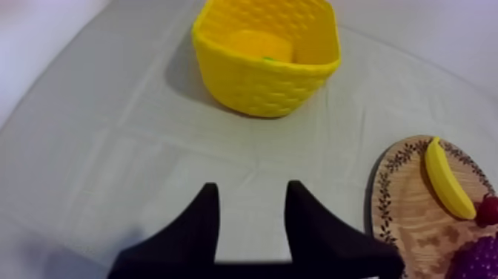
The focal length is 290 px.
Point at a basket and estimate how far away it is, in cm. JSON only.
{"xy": [267, 81], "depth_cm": 33.8}
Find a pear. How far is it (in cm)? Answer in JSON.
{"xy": [263, 46], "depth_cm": 49.9}
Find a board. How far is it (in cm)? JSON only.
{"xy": [404, 201], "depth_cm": 36.8}
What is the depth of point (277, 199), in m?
0.352
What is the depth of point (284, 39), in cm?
51.0
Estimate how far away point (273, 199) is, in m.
0.352
